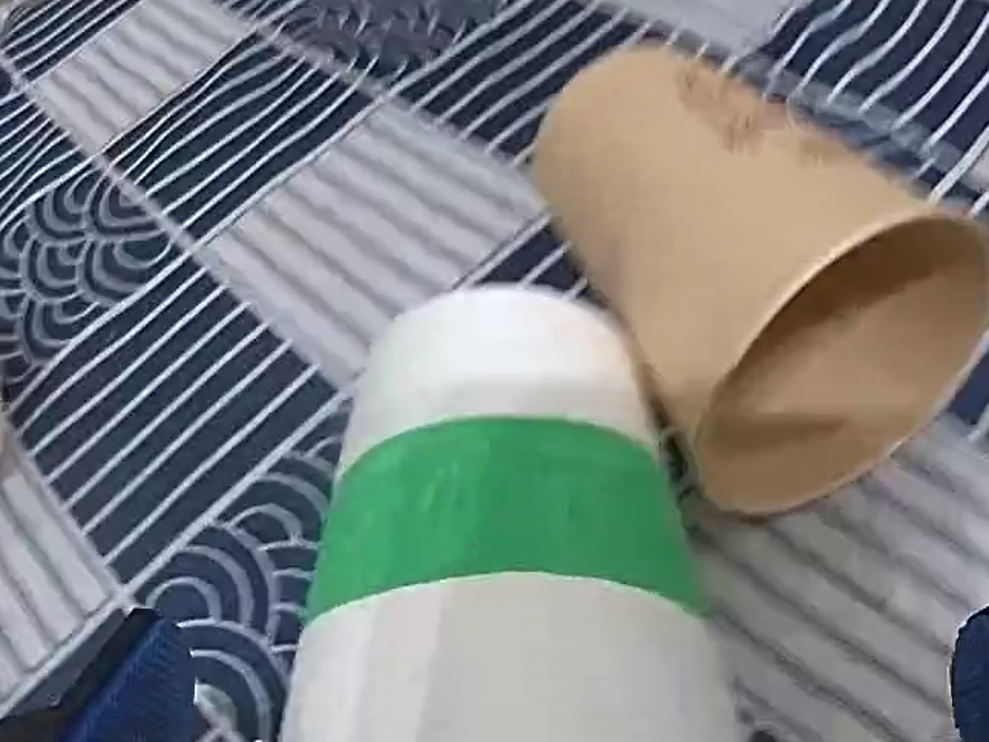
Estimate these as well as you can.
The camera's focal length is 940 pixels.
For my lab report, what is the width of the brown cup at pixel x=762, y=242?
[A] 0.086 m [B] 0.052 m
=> [B] 0.052 m
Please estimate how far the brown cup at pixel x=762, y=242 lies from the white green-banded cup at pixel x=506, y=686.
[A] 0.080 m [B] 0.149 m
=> [A] 0.080 m
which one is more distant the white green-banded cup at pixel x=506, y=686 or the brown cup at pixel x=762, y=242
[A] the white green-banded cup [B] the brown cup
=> [B] the brown cup
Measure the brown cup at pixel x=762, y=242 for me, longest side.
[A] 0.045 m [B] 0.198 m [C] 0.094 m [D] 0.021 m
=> [C] 0.094 m
